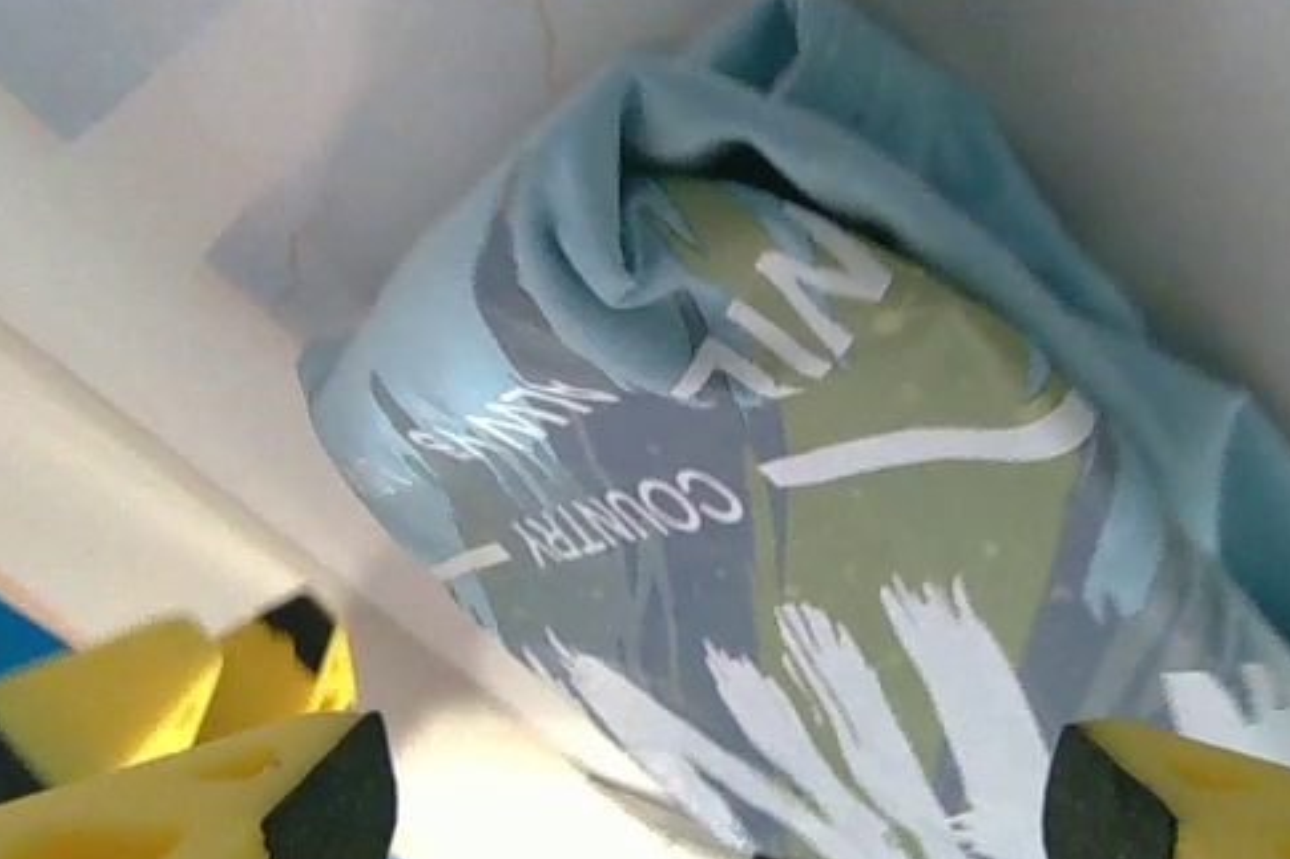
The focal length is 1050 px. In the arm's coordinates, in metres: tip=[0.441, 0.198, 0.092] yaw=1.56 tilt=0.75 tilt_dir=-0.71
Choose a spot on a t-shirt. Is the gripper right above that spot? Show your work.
T-shirt: at (844, 501)
Where the gripper would land: (952, 361)
Gap right in the picture ~ -0.008 m
Gap up in the picture ~ -0.033 m
Picture right, in the arm's axes = (cos(yaw), sin(yaw)) = (cos(1.56), sin(1.56)) = (0.011, 1.000)
Picture up, in the arm's axes = (-sin(yaw), cos(yaw)) = (-1.000, 0.011)
Move = gap right * picture right + gap up * picture up = -0.008 * (0.011, 1.000) + (-0.033) * (-1.000, 0.011) = (0.033, -0.008) m
New position = tip + move = (0.441, 0.198) + (0.033, -0.008) = (0.474, 0.190) m
Distance to move = sqrt(0.033**2 + (-0.008)**2) = 0.034 m
Lined up (within 0.02 m)? 0.034 >= 0.02, so no
